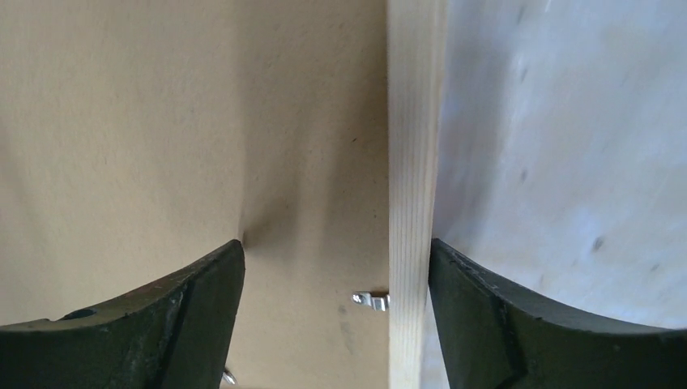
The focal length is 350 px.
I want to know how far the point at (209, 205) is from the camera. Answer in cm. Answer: Around 15 cm
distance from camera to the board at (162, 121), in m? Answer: Around 0.14 m
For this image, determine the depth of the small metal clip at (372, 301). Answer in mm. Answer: Around 163 mm
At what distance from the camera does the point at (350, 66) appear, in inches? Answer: Around 5 in
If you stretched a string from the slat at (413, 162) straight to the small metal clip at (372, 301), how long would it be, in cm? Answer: Around 7 cm
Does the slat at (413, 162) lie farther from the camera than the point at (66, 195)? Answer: No
